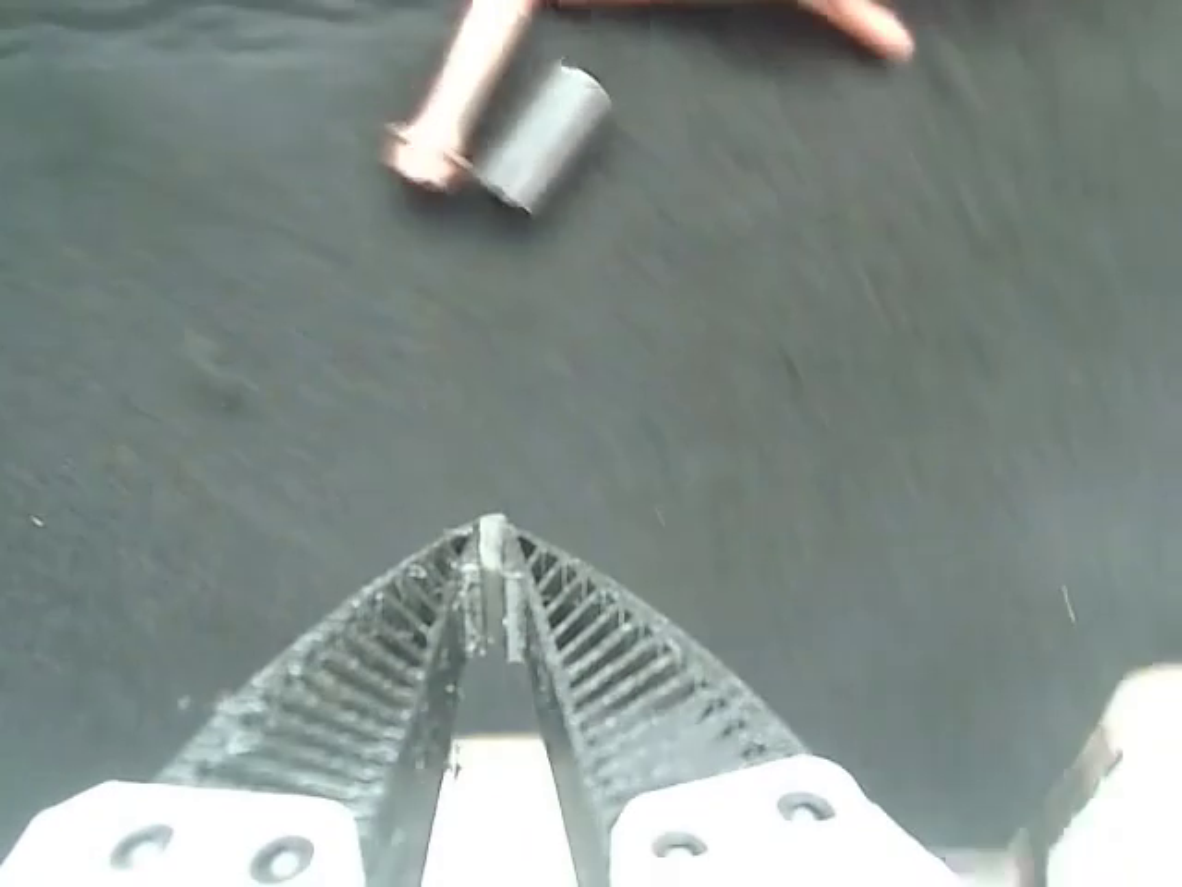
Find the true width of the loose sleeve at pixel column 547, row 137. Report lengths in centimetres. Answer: I'd put it at 1.9 cm.
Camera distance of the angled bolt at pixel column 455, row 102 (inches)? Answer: That's 7.8 in.
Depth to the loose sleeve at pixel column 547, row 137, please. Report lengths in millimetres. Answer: Estimated at 207 mm.
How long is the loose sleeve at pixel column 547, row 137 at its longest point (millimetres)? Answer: Roughly 38 mm.
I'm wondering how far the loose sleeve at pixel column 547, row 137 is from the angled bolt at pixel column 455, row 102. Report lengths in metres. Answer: Roughly 0.024 m.
